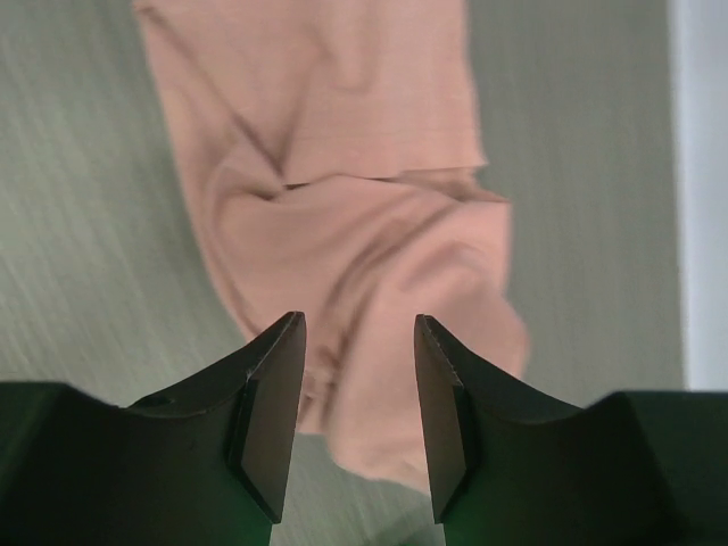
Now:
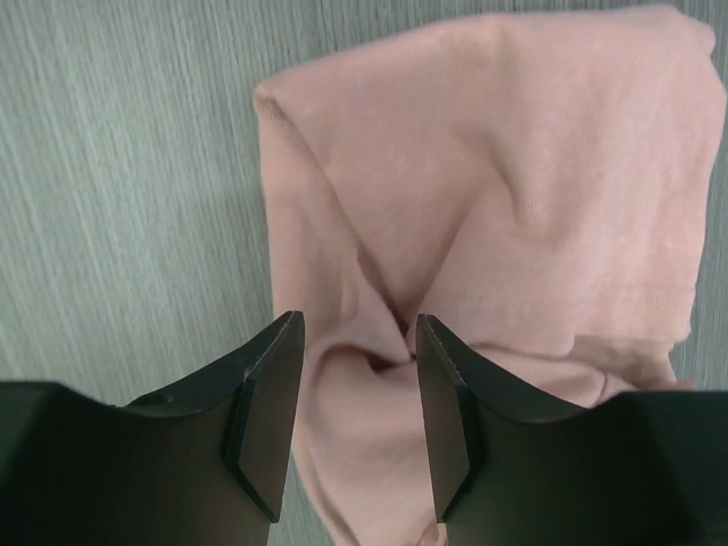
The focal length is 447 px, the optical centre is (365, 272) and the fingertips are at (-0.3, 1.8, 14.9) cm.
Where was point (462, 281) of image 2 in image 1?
[311, 128]
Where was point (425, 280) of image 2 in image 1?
[286, 133]
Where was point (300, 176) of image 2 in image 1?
[180, 65]
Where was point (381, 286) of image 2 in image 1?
[255, 142]
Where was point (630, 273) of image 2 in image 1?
[430, 118]
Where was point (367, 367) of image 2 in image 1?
[256, 200]
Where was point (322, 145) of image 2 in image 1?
[193, 39]
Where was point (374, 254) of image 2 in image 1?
[246, 119]
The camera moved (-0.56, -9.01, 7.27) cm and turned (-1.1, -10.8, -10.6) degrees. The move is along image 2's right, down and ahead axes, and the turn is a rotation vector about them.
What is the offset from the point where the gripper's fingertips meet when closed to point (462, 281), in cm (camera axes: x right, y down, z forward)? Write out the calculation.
Match in image 1: (311, 128)
Lens distortion: small
Corrected for the turn = (311, 128) rotated by (1.1, 10.8, 10.6) degrees = (423, 119)
Shift in y = 119 − 281 = -162 px
Pixels from centre = 119 − 272 = -153 px
Depth = (focal length × move down − pixels from centre × move ahead) / shift = (447 × (-9.01) − (-153) × 7.27) / (-162) = (-4027.47 − (-1112.31)) / (-162) = -2915.16 / (-162) = 18.0 cm
Right of the camera = (x − centre x) × depth / focal length = (462 − 365) × 18.0 / 447 = 3.9 cm
Down from the camera = (y − centre y) × depth / focal length = (281 − 272) × 18.0 / 447 = 0.4 cm
Offset = (right, down, depth) − fingertips = (3.9, 0.4, 18.0) − (-0.3, 1.8, 14.9) = (4.2, -1.4, 3.1) cm
Between the fingers? no
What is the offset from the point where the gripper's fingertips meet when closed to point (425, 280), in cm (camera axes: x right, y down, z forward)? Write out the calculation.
Match in image 1: (286, 133)
Lens distortion: small
Corrected for the turn = (286, 133) rotated by (1.1, 10.8, 10.6) degrees = (398, 121)
Shift in y = 121 − 280 = -159 px
Pixels from centre = 121 − 272 = -151 px
Depth = (focal length × move down − pixels from centre × move ahead) / shift = (447 × (-9.01) − (-151) × 7.27) / (-159) = (-4027.47 − (-1097.77)) / (-159) = -2929.7 / (-159) = 18.4 cm
Right of the camera = (x − centre x) × depth / focal length = (425 − 365) × 18.4 / 447 = 2.5 cm
Down from the camera = (y − centre y) × depth / focal length = (280 − 272) × 18.4 / 447 = 0.3 cm
Offset = (right, down, depth) − fingertips = (2.5, 0.3, 18.4) − (-0.3, 1.8, 14.9) = (2.8, -1.5, 3.5) cm
Between the fingers? no
